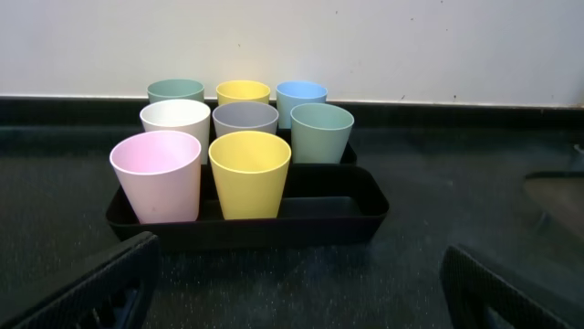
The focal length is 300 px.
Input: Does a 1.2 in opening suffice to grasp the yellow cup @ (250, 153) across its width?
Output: nope
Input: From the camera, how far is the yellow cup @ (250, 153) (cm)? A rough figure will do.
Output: 33 cm
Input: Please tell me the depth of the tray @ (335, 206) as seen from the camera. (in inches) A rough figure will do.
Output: 14 in
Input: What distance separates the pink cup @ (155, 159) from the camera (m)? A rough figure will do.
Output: 0.31 m
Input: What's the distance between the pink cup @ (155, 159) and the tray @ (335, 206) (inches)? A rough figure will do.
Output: 8 in
